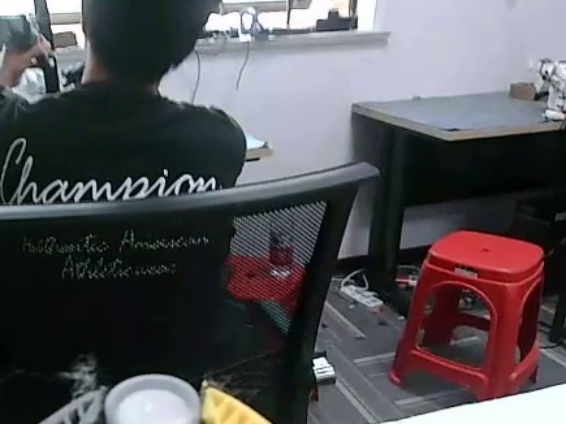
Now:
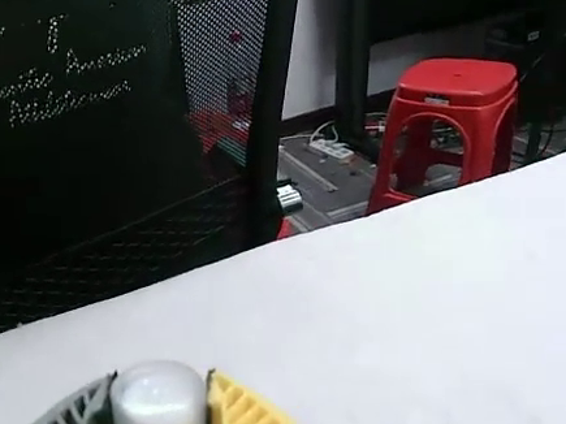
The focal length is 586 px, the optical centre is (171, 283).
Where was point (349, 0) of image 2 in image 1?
[387, 166]
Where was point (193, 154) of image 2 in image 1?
[231, 323]
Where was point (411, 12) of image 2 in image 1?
[445, 182]
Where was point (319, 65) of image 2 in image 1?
[355, 218]
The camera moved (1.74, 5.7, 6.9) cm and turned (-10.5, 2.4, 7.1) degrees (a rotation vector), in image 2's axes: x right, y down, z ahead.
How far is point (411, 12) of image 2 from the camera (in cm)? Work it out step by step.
Match in image 1: (445, 182)
Lens distortion: small
With the camera's turn undone = (445, 182) rotated by (10.5, -2.4, -7.1) degrees = (408, 36)
Shift in y = 36 - 12 = 24 px
Pixels from centre = 36 - 283 = -247 px
Depth = (focal length · move down - pixels from centre · move ahead) / shift = (586 · 5.7 - (-247) · 6.9) / 24 = (3340.2 - (-1704.3)) / 24 = 5044.5 / 24 = 210.2 cm
